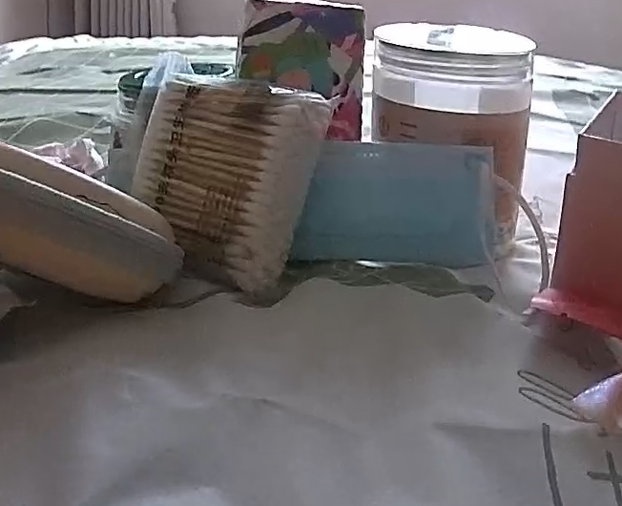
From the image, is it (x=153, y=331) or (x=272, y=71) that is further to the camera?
(x=272, y=71)

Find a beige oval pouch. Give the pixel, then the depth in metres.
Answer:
[50, 219], 0.222 metres

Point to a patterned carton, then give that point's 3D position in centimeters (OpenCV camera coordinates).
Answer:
[302,52], at (-0.3, -8.8, 30.3)

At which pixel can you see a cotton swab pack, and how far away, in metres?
(221, 171), 0.272 metres

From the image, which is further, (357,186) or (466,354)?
(357,186)

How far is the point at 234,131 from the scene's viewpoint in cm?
27.4

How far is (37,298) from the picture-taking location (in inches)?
10.03

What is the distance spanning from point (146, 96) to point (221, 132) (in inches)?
2.29

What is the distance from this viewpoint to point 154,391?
20.4 cm

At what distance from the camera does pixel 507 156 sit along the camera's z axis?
30.5cm

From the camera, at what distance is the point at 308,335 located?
0.237 metres

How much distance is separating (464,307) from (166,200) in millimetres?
122

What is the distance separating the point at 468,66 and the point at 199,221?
0.127 meters

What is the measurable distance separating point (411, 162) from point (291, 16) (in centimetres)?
8.5

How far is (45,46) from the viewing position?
52.74 inches

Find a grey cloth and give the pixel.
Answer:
(288,448)

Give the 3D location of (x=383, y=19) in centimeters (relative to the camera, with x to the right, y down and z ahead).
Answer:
(23.2, -75.9, 221.1)

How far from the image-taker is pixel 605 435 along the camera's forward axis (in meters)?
0.180

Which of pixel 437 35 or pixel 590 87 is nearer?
pixel 437 35

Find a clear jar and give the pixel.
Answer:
[455,94]

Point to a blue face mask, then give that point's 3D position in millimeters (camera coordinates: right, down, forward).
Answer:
(393,204), at (33, -20, 283)

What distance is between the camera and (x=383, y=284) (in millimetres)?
274

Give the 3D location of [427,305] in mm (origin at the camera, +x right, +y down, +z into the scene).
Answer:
(43, 19, 259)
